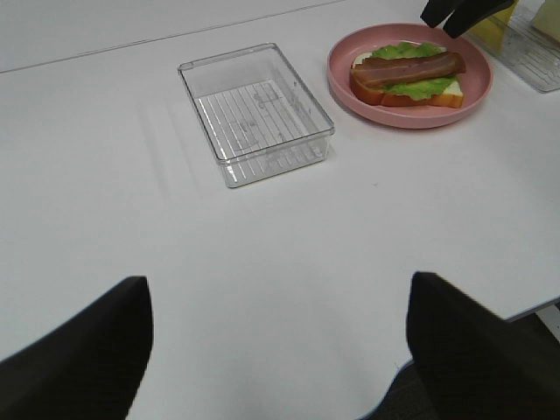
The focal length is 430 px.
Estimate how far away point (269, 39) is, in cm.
67.2
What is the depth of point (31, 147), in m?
0.526
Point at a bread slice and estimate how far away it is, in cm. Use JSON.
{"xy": [451, 96], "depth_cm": 53.2}
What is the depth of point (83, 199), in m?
0.470
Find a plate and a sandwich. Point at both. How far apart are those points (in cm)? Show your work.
Plate: at (475, 80), depth ≈ 56.0 cm
Sandwich: at (403, 74), depth ≈ 53.7 cm
Offset in the image plane ≈ 9.8 cm
Depth offset = 56.0 - 53.7 = 2.3 cm
Distance = sqrt(offset in the image plane^2 + depth offset^2) = sqrt(9.8^2 + 2.3^2) = 10.1 cm
